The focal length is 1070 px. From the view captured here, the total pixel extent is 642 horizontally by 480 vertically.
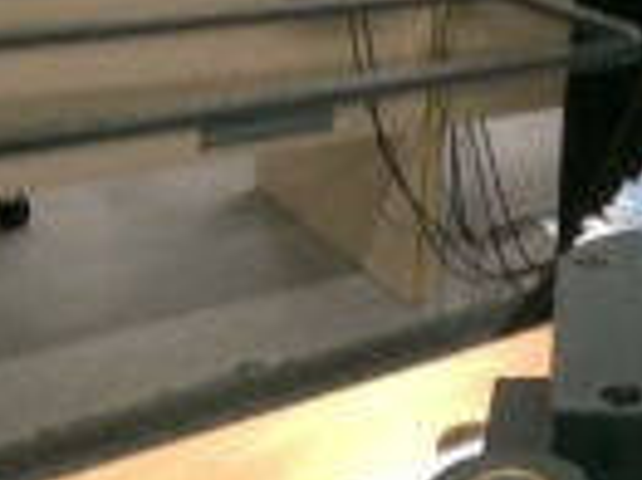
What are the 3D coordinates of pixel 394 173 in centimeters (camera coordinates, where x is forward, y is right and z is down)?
(178.8, 12.5, -10.9)

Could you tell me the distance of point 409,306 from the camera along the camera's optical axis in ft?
6.182

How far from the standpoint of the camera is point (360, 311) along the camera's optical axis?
186.5 cm

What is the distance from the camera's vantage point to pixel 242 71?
1581 mm

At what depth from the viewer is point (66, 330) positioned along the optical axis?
5.928 ft

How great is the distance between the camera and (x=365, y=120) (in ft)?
5.589

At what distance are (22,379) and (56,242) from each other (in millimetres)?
442

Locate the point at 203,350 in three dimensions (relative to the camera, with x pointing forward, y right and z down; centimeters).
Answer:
(175.9, -17.3, 17.4)

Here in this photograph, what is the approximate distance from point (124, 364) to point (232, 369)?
0.519 feet

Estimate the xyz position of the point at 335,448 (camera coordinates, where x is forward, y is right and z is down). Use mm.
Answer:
(562, 9, 108)

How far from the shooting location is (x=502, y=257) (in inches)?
78.29

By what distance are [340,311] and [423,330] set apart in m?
0.152

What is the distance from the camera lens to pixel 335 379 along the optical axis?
66.01 inches

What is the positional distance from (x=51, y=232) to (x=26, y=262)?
118 millimetres

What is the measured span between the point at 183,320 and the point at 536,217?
0.696 m

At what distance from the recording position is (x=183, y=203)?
7.361ft

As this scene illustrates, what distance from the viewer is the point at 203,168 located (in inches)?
94.56
